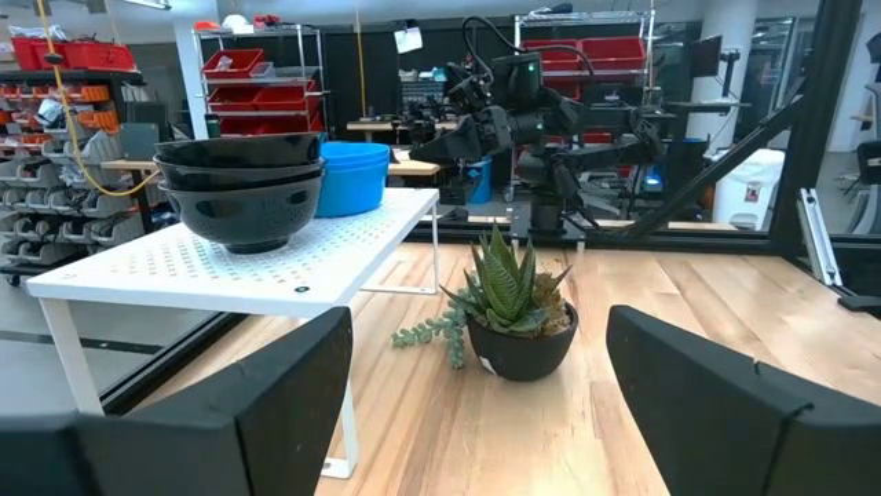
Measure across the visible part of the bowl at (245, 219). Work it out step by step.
True size ≈ 9.2 cm
Edges: (182, 220), (316, 210)
Size in the image = √((316 − 182)² + (220 − 210)²) = 134 px
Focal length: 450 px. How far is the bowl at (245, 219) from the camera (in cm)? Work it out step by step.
Depth = focal length × true size ÷ size in the image = 450 × 9.2 ÷ 134 = 30.9 cm
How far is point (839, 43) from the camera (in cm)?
59.8
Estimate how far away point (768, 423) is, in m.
0.061
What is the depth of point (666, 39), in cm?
408.8
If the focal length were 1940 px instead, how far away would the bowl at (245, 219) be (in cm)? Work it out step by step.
Depth = focal length × true size ÷ size in the image = 1940 × 9.2 ÷ 134 = 133.2 cm
